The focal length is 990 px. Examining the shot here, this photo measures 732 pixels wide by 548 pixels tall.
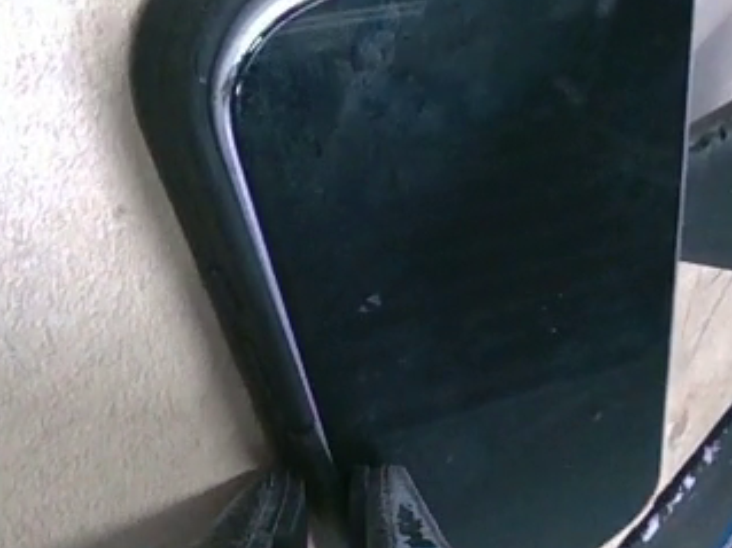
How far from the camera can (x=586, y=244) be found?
0.484ft

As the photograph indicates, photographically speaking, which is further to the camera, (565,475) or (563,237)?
(565,475)

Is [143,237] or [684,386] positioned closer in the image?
[143,237]

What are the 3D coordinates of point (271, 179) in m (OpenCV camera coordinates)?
(-0.010, -0.010, 0.109)

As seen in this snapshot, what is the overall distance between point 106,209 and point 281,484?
0.05 metres

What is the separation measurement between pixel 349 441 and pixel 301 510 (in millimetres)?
12

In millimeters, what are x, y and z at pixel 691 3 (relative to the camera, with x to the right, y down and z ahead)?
(44, -37, 135)

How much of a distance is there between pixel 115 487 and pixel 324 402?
0.03 m

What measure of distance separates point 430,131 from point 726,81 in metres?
0.15

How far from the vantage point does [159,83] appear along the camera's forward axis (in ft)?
0.34

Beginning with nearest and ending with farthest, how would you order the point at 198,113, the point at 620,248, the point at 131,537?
the point at 198,113, the point at 131,537, the point at 620,248

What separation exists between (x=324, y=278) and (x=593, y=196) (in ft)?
0.15

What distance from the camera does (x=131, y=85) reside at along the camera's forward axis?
0.11m

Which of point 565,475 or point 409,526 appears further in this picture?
point 565,475

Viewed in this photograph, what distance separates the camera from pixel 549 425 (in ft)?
0.55

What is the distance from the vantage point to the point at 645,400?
183 mm

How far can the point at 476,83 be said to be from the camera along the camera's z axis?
11.9 cm

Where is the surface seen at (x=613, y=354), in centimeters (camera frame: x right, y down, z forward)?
(4.2, 1.4, 16.8)

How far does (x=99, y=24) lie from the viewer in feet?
0.33

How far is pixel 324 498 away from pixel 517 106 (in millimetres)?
61

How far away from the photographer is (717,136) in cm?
17.7

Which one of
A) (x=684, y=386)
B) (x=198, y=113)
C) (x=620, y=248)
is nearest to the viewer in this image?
(x=198, y=113)

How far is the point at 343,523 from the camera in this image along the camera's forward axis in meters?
0.14
